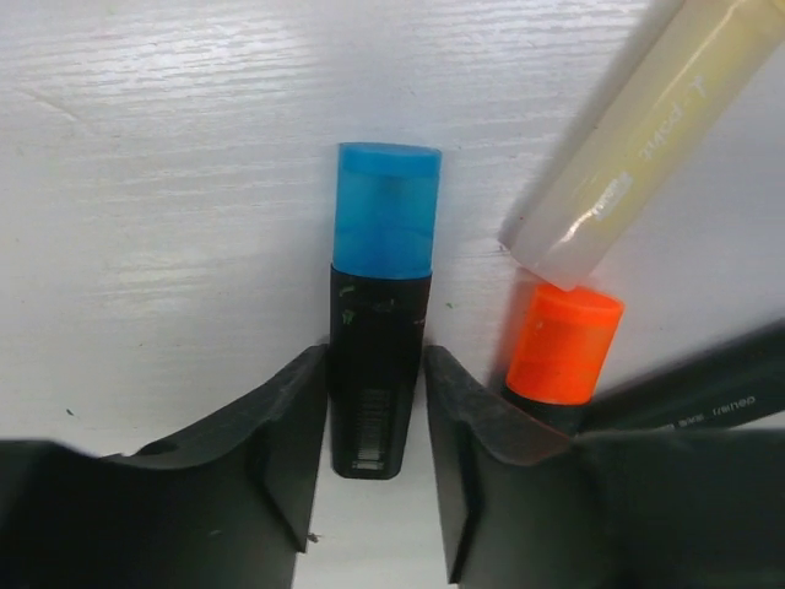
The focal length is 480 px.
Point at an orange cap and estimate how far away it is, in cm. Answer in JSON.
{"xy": [564, 344], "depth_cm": 13.6}
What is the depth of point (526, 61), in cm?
11.8
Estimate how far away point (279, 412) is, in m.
0.09
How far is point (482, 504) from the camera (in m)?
0.06
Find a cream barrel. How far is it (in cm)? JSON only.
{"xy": [650, 111], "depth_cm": 11.2}
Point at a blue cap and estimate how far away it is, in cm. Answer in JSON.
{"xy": [385, 209], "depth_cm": 11.5}
